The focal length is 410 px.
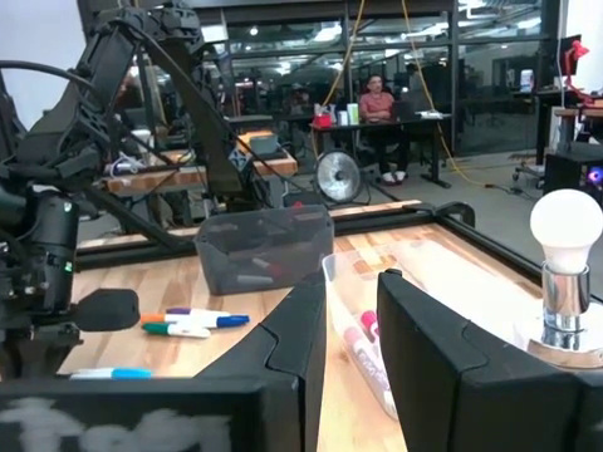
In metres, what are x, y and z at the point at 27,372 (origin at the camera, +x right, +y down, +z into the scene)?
(-0.240, 0.128, 0.367)

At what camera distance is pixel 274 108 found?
3.979m

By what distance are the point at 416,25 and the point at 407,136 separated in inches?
43.65

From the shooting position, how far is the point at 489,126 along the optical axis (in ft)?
14.117

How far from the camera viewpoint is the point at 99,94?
0.436 m

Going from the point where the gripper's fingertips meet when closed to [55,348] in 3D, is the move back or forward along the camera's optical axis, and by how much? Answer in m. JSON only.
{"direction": "forward", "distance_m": 0.259}

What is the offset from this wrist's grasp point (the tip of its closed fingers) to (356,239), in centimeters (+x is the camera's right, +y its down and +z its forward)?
(8.5, 0.6, 63.9)

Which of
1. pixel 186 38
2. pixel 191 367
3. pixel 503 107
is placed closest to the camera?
pixel 191 367

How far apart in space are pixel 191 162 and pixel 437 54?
3278 mm

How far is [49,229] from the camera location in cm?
37.8

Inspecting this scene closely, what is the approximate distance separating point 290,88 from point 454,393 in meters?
4.108

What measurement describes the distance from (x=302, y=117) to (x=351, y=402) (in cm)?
365.2

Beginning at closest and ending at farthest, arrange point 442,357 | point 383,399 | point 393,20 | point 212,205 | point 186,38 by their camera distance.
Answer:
point 442,357, point 383,399, point 186,38, point 212,205, point 393,20

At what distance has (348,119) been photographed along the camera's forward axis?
3.534m

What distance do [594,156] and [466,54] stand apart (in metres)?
1.773

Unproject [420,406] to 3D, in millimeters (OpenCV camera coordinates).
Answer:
(22, 33, 75)

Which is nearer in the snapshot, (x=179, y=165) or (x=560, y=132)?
(x=179, y=165)

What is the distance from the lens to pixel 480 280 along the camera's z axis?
54.4cm

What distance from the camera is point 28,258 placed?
1.183 feet

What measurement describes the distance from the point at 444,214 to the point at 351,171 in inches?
106.47

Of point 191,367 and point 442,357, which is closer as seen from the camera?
point 442,357

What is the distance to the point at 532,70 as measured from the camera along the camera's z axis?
3999 mm

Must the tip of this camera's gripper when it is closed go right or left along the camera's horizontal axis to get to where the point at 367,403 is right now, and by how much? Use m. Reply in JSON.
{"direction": "right", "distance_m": 0.042}

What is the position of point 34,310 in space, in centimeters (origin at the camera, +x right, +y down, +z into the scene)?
(-22.5, 7.2, 35.3)

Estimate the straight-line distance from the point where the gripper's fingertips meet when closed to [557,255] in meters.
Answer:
0.331

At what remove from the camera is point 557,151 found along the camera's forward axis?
3.282 metres

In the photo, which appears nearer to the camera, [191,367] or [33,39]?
[191,367]
